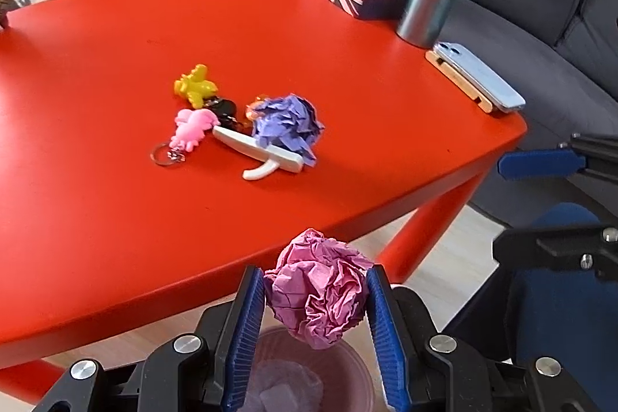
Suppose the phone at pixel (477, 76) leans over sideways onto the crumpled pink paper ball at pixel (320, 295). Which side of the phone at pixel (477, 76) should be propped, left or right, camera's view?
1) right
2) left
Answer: 2
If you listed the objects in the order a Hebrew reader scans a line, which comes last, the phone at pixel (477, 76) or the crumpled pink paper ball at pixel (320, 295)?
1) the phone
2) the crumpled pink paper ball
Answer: 2
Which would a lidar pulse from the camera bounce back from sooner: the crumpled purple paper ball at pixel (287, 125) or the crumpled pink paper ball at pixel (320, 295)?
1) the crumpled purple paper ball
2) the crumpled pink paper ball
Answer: 2
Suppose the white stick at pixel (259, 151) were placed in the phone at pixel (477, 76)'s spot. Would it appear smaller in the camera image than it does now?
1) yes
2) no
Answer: 1
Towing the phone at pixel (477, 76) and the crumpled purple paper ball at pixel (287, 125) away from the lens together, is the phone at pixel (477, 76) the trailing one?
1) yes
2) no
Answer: 2
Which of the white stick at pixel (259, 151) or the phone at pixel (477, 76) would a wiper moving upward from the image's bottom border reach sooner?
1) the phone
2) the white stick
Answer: 2
